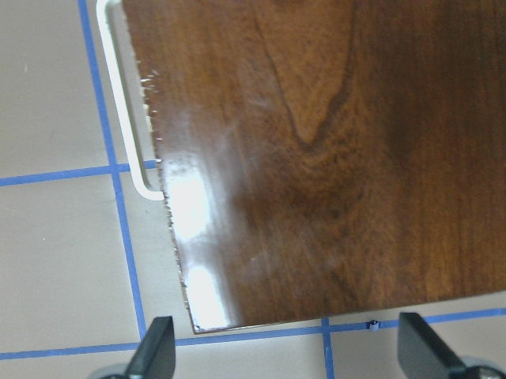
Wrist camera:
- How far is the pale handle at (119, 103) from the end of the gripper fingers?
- 21.8 centimeters
